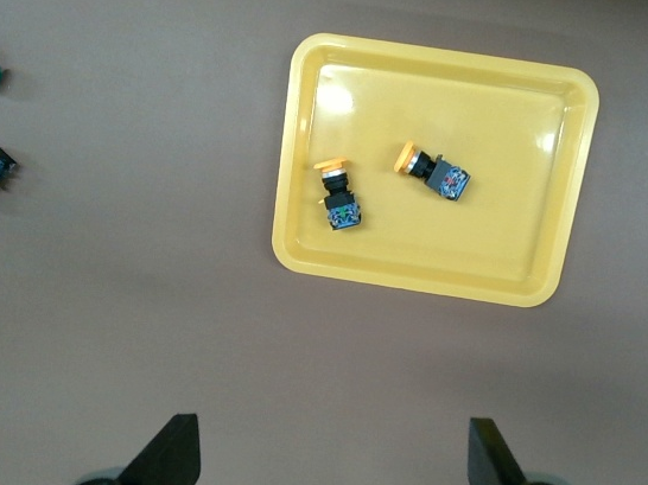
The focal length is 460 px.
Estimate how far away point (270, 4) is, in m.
0.514
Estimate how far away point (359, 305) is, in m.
0.569
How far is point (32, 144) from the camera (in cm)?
55.9
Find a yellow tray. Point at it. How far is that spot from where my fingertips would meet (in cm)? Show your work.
Where the fingertips would meet: at (338, 427), depth ≈ 16.4 cm
Yellow tray: at (512, 121), depth ≈ 52.1 cm
Forward = object depth − fingertip depth = 52.1 − 16.4 = 35.7 cm
Right of the fingertips ≈ 17.4 cm
Down from the fingertips ≈ -21.8 cm
Straight-line distance = √(forward² + right² + down²) = √(35.7² + 17.4² + (-21.8)²) = 45.3 cm
